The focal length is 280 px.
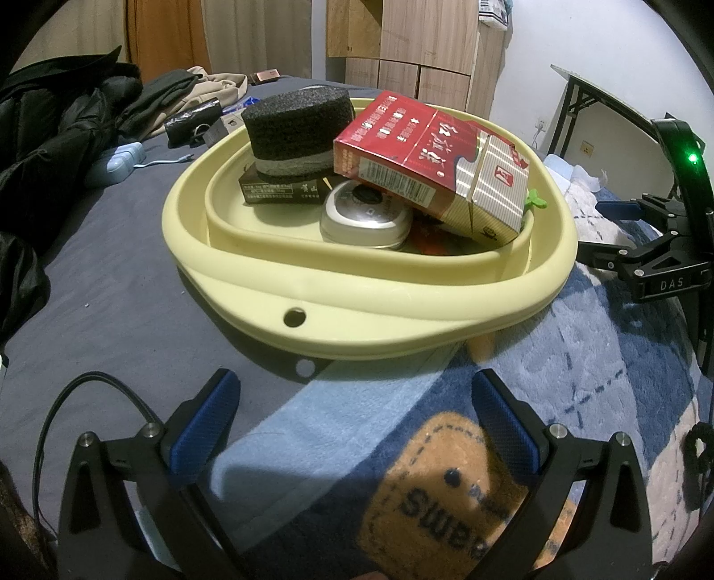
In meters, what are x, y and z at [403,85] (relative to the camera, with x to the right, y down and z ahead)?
(0.315, -1.338, 1.353)

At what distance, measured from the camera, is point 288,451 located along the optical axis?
86 mm

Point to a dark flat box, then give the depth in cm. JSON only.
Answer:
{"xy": [280, 190], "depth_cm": 17.1}

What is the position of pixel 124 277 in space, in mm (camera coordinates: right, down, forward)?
(-161, -10, 138)

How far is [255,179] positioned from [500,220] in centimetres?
15.3

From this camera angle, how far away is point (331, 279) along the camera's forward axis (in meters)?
0.093

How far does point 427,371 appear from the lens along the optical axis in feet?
0.355

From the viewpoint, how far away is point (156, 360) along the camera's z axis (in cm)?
10.6

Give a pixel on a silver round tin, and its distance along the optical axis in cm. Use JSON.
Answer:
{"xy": [366, 219], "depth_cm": 12.3}

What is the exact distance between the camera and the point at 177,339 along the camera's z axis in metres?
0.114

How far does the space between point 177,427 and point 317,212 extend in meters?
0.151

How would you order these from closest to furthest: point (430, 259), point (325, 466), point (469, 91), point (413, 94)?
point (325, 466), point (430, 259), point (469, 91), point (413, 94)

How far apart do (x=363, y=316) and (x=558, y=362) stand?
0.109 metres

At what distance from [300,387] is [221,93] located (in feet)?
1.515

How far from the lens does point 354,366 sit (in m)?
0.109

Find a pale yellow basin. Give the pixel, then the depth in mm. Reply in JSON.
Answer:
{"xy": [357, 307], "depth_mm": 90}

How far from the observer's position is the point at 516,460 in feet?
0.206

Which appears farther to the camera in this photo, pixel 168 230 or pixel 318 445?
pixel 168 230

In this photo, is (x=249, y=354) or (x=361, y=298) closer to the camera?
(x=361, y=298)

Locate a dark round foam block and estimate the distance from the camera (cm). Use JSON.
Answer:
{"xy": [296, 127], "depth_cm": 11.9}

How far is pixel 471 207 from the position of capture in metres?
0.106
